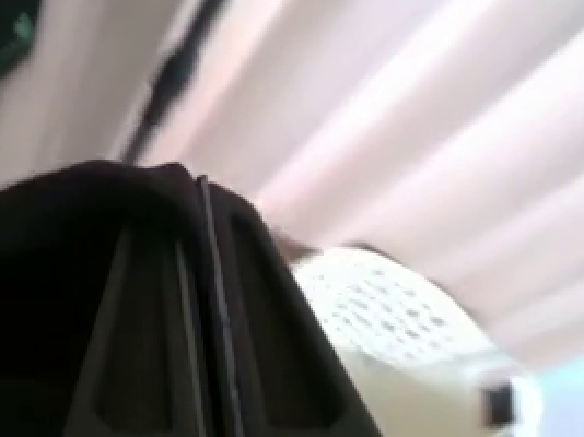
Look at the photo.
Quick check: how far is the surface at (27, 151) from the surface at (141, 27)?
It's about 38.4 cm.
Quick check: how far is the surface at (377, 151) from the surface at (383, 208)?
It's about 11.8 cm.
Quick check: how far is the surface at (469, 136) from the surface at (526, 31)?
It's about 17.1 cm.
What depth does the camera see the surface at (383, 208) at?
The camera is 115.0 cm from the surface at (383, 208).
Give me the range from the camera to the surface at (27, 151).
It's roughly 113.9 cm from the lens.
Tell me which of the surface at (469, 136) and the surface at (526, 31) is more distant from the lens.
Looks like the surface at (469, 136).
